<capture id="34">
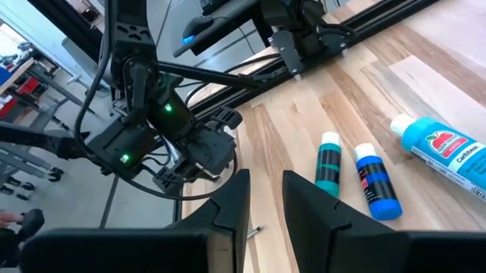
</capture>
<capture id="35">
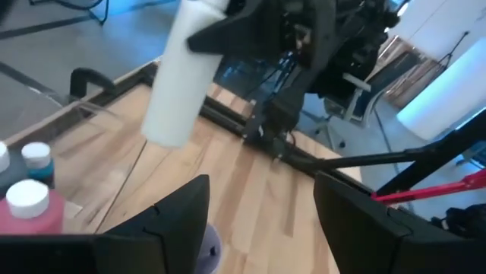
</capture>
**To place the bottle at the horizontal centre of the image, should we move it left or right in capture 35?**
right

